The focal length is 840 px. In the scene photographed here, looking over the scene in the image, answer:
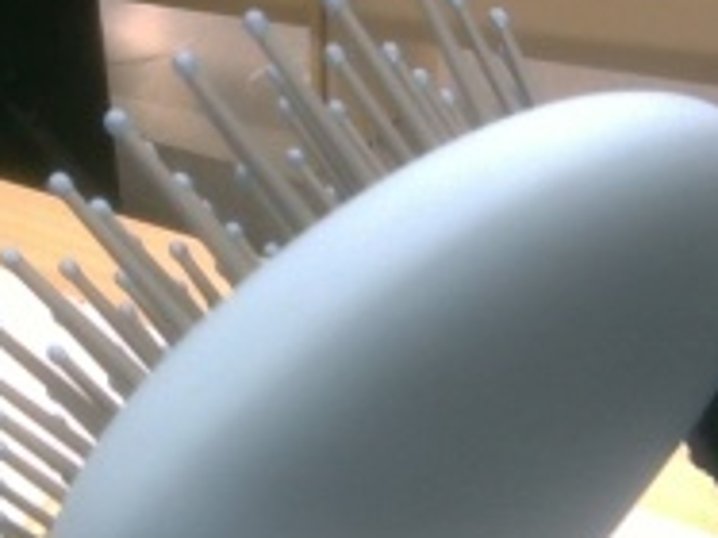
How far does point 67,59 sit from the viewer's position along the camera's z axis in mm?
1341

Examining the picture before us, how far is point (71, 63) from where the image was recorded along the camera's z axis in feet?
4.411

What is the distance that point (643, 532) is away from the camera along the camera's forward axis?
31.0cm

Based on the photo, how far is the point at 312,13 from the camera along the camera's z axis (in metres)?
1.747

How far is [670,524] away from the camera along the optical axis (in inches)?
12.30

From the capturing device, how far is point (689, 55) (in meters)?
1.556

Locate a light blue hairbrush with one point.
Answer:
(408,409)

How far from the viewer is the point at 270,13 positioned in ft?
5.854

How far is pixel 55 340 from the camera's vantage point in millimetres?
379
